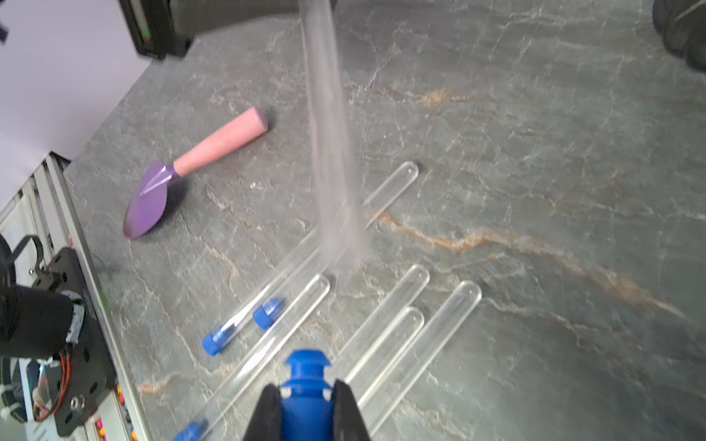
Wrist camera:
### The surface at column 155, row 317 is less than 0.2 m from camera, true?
no

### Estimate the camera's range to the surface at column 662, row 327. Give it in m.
about 0.198 m

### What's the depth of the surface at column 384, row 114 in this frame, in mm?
about 297 mm

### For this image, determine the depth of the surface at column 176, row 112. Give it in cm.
about 40.7 cm

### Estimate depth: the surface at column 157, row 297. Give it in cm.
about 31.5 cm

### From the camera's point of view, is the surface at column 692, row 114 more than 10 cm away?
yes

